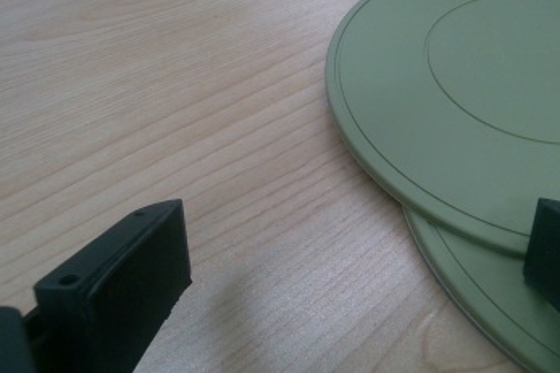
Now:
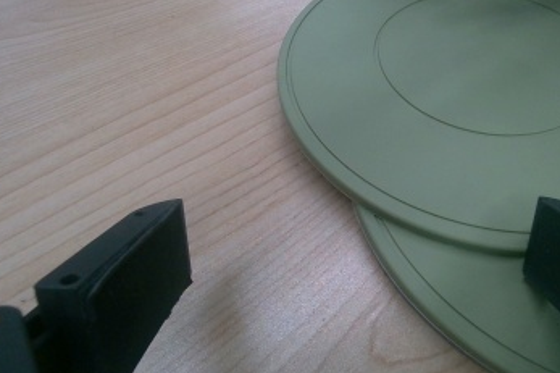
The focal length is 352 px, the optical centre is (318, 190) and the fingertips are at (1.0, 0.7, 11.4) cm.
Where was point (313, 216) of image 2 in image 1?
[362, 219]
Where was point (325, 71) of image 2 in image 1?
[375, 74]
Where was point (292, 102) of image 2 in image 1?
[341, 101]
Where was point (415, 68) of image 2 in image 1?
[467, 72]
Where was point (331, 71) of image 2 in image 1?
[382, 74]
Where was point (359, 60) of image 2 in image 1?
[409, 63]
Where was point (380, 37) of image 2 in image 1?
[430, 37]
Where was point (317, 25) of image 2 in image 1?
[365, 26]
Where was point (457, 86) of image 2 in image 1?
[511, 91]
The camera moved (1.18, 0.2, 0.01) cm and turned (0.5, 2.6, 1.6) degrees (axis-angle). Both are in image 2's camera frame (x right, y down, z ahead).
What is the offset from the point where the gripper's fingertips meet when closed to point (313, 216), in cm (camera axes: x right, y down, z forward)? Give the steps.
Match in image 1: (362, 219)
Lens distortion: small
Corrected for the turn = (362, 219) rotated by (-0.5, -2.6, -1.6) degrees = (347, 221)
Disparity in x = 347 − 313 = 34 px
Pixels from centre = 347 − 318 = 29 px
Depth = (focal length × move right − pixels from centre × move ahead) ÷ disparity = (352 × 1.18 − 29 × 0.01) ÷ 34 = (415.36 − 0.29) ÷ 34 = 415.07 ÷ 34 = 12.2 cm
Right of the camera = (x − centre x) × depth ÷ focal length = (313 − 318) × 12.2 ÷ 352 = -0.2 cm
Down from the camera = (y − centre y) × depth ÷ focal length = (216 − 190) × 12.2 ÷ 352 = 0.9 cm
Offset = (right, down, depth) − fingertips = (-0.2, 0.9, 12.2) − (1.0, 0.7, 11.4) = (-1.2, 0.2, 0.8) cm
Between the fingers? maybe
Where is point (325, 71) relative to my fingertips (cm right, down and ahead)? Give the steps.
Match in image 1: (375, 74)
Lens distortion: small
Corrected for the turn = (375, 74) rotated by (-0.5, -2.6, -1.6) degrees = (355, 77)
Disparity in x = 355 − 325 = 30 px
Pixels from centre = 355 − 318 = 37 px
Depth = (focal length × move right − pixels from centre × move ahead) ÷ disparity = (352 × 1.18 − 37 × 0.01) ÷ 30 = (415.36 − 0.37) ÷ 30 = 414.99 ÷ 30 = 13.8 cm
Right of the camera = (x − centre x) × depth ÷ focal length = (325 − 318) × 13.8 ÷ 352 = 0.3 cm
Down from the camera = (y − centre y) × depth ÷ focal length = (71 − 190) × 13.8 ÷ 352 = -4.7 cm
Offset = (right, down, depth) − fingertips = (0.3, -4.7, 13.8) − (1.0, 0.7, 11.4) = (-0.7, -5.4, 2.4) cm
Between the fingers? no
